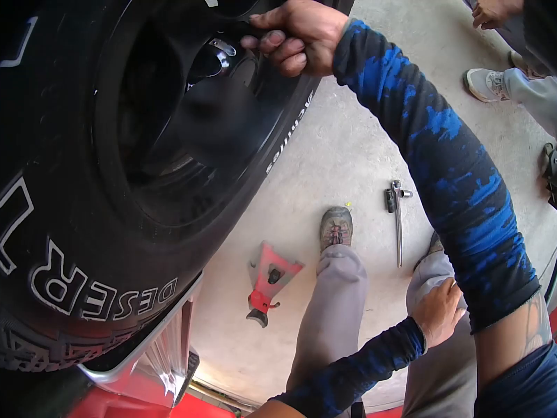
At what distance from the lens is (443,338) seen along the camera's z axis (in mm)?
209

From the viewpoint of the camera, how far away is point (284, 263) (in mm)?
771

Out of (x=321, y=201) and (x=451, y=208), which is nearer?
(x=451, y=208)

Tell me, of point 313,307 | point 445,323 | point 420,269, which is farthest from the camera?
point 420,269

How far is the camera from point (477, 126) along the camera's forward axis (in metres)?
0.414

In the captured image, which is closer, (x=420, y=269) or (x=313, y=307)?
(x=313, y=307)

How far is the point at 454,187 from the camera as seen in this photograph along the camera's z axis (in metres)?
0.135

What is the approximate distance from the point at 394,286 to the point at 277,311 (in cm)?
60.4

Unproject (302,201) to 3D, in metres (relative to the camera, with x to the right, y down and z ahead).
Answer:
(0.078, -0.026, 0.702)

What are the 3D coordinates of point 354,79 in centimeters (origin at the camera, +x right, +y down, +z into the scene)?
(7.1, -12.5, 16.8)

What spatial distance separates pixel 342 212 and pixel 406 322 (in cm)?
41.5

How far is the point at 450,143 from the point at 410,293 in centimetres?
62.3

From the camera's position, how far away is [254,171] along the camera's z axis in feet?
1.487

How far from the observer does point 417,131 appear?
0.147 meters

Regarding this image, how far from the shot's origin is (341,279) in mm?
552

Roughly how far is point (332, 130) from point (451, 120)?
479mm

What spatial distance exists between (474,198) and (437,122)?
0.071 metres

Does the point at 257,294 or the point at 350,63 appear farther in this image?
the point at 257,294

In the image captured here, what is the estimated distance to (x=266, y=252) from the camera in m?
0.789

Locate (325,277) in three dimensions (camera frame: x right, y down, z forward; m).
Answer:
(0.134, 0.196, 0.583)

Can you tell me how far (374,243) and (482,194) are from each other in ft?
2.014

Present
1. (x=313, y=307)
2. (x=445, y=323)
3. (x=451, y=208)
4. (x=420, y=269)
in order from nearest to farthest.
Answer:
(x=451, y=208) → (x=445, y=323) → (x=313, y=307) → (x=420, y=269)

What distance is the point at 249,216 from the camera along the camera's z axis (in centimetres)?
79.2
